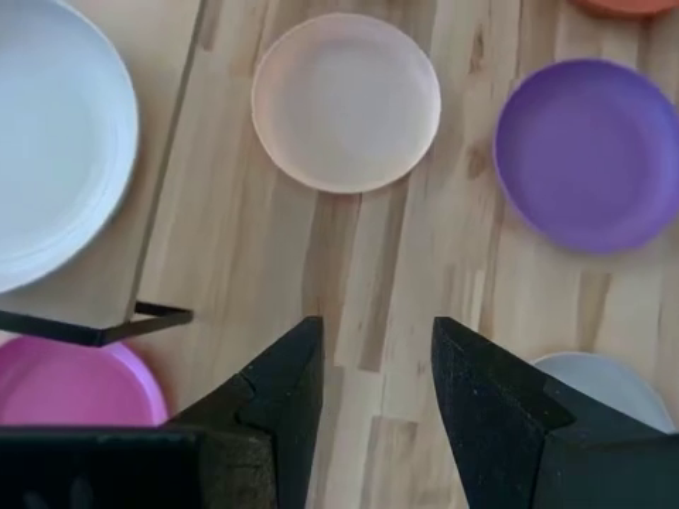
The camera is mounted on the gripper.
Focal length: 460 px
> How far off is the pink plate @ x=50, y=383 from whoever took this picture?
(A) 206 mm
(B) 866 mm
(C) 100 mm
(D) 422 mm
D
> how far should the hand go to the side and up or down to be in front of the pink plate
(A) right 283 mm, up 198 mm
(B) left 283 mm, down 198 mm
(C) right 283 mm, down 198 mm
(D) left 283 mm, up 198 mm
B
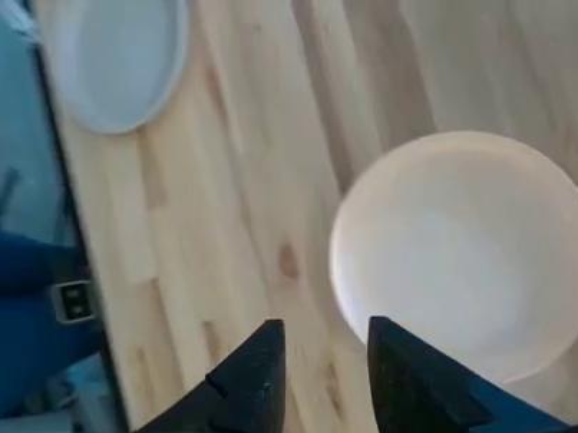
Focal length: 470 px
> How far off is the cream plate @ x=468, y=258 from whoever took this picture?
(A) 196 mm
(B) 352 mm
B
